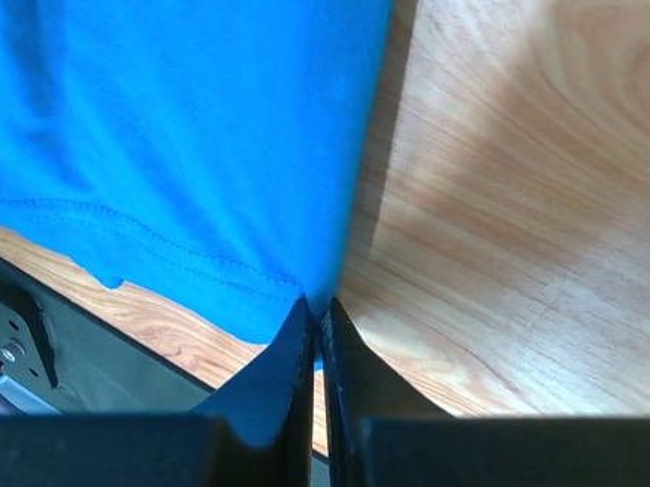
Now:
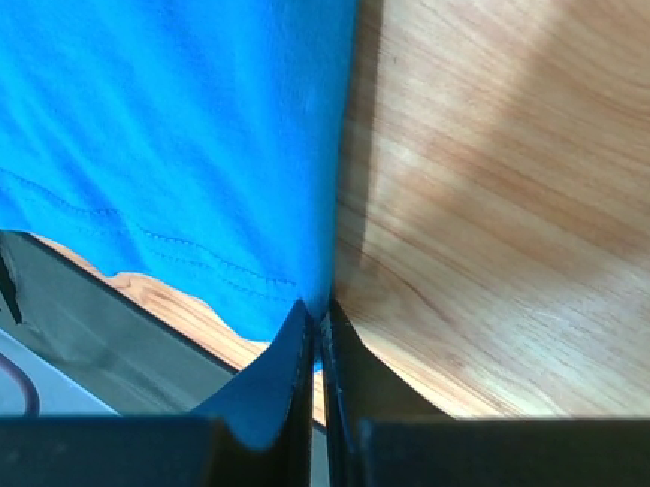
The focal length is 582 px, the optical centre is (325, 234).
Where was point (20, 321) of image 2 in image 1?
[55, 386]
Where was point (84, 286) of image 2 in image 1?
[130, 353]
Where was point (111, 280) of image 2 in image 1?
[160, 348]
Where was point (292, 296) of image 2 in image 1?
moved
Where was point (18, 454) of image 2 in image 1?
on the gripper
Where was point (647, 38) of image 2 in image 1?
out of view
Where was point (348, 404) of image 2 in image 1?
on the gripper
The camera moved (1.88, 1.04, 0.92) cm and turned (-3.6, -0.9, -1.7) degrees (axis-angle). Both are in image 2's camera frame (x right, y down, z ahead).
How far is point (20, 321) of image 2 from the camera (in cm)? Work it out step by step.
Same point in image 1: (55, 386)
Lens distortion: small
Corrected for the turn = (55, 386) rotated by (3.6, 0.9, 1.7) degrees = (66, 339)
Disparity in x = 66 - 20 = 46 px
Pixels from centre = 66 - 325 = -259 px
Depth = (focal length × move right - pixels from centre × move ahead) / disparity = (582 × 1.88 - (-259) × 0.92) / 46 = (1094.16 - (-238.28)) / 46 = 1332.44 / 46 = 29.0 cm
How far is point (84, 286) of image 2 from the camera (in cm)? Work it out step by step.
Same point in image 1: (130, 353)
Lens distortion: small
Corrected for the turn = (130, 353) rotated by (3.6, 0.9, 1.7) degrees = (139, 309)
Disparity in x = 139 - 84 = 55 px
Pixels from centre = 139 - 325 = -186 px
Depth = (focal length × move right - pixels from centre × move ahead) / disparity = (582 × 1.88 - (-186) × 0.92) / 55 = (1094.16 - (-171.12)) / 55 = 1265.28 / 55 = 23.0 cm
